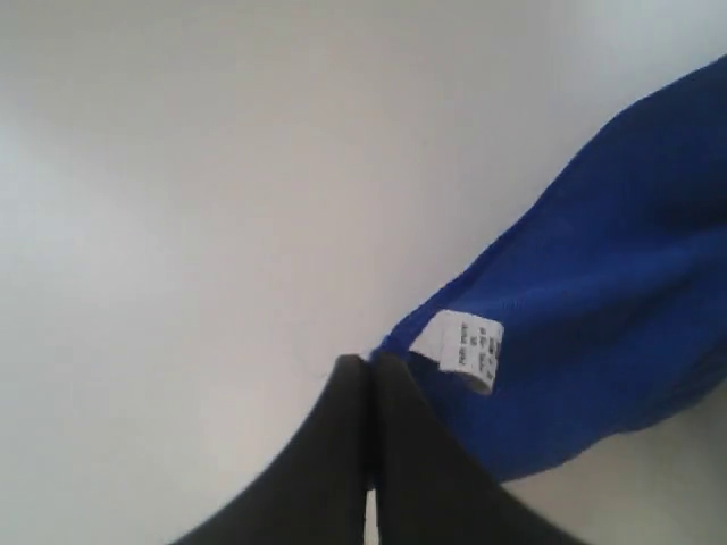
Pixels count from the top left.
Query: Which is nearest the camera out of the point at <373, 225> and the point at <124, 75>?
Result: point at <373, 225>
Query: Find the distance between the point at <132, 19> and the camera. I need it in inches. No need to be exact.
Result: 22
Query: Is distance camera to the point at <31, 361> smaller than 9in?
Result: no
Query: Please estimate how far the point at <132, 19> lies from the point at <373, 225>. I need it in inches. No need to be exact.
Result: 13
Query: How much distance separates the camera from the point at <28, 488> (inches)? No need to be exact.
Result: 17
